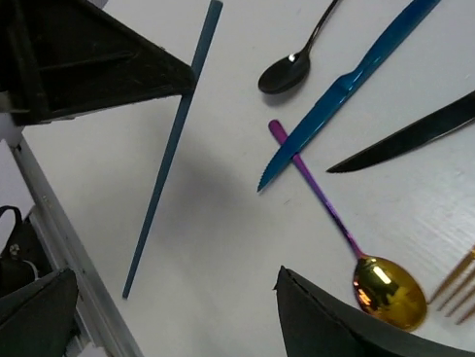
<question>How close are the fingertips to the black spoon at (285,72), distance-wise in m? Reply in plain English.</question>
<answer>Right now, the black spoon at (285,72) is 0.263 m from the gripper tips.</answer>
<question>How close are the fingertips to the black knife at (425,127), distance-wise in m? Reply in plain English.</question>
<answer>Right now, the black knife at (425,127) is 0.233 m from the gripper tips.</answer>
<question>How close are the fingertips to the blue knife at (348,79), distance-wise in m? Reply in plain English.</question>
<answer>Right now, the blue knife at (348,79) is 0.256 m from the gripper tips.</answer>
<question>How close are the fingertips to the gold-bowled purple-handled spoon at (387,288), distance-wise in m? Reply in plain English.</question>
<answer>Right now, the gold-bowled purple-handled spoon at (387,288) is 0.175 m from the gripper tips.</answer>
<question>How close are the fingertips to the gold fork at (472,275), distance-wise in m? Reply in plain English.</question>
<answer>Right now, the gold fork at (472,275) is 0.203 m from the gripper tips.</answer>
